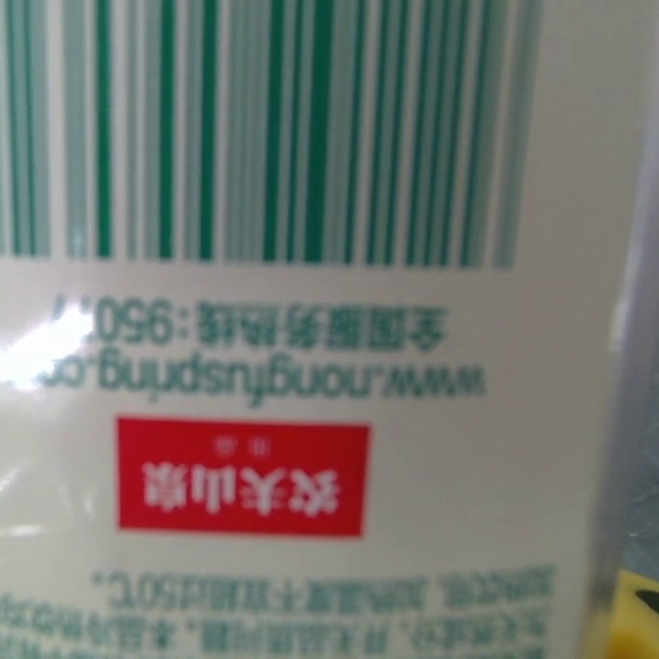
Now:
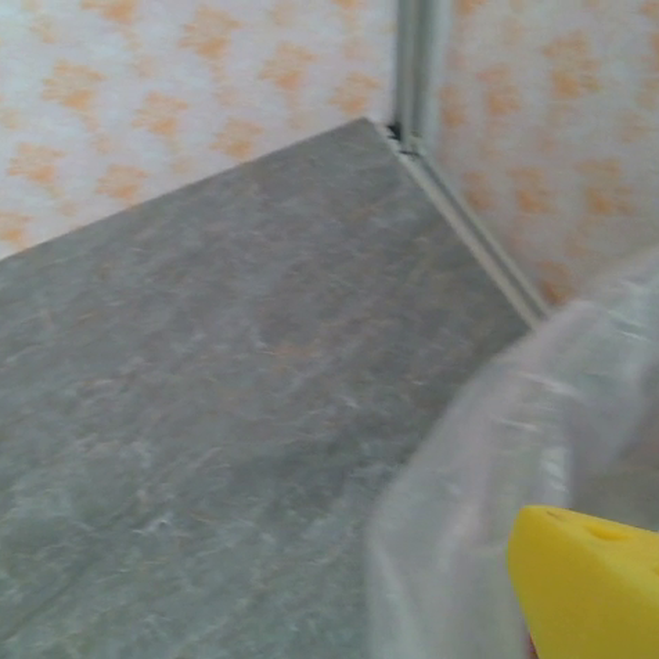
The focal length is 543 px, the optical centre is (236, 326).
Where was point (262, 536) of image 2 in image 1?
out of view
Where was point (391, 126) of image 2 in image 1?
out of view
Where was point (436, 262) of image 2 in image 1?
out of view
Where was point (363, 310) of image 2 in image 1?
out of view
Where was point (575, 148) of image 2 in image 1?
out of view
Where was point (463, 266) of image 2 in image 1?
out of view
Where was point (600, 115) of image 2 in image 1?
out of view
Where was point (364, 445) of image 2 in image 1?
out of view
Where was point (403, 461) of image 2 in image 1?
out of view
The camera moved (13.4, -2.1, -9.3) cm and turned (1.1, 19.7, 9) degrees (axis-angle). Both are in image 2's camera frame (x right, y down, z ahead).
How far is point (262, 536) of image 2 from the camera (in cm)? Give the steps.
Match in image 1: out of view, so can't triangulate
Depth by eye ≈ 41.8 cm
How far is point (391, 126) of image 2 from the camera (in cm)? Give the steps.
Match in image 1: out of view, so can't triangulate
Depth by eye ≈ 65.1 cm
